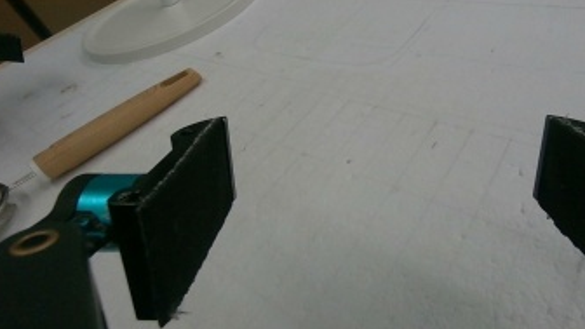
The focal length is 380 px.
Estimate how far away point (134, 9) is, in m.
0.46
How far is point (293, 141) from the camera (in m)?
0.22
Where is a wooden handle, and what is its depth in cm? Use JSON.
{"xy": [91, 138], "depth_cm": 25.5}
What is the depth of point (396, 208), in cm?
16.9
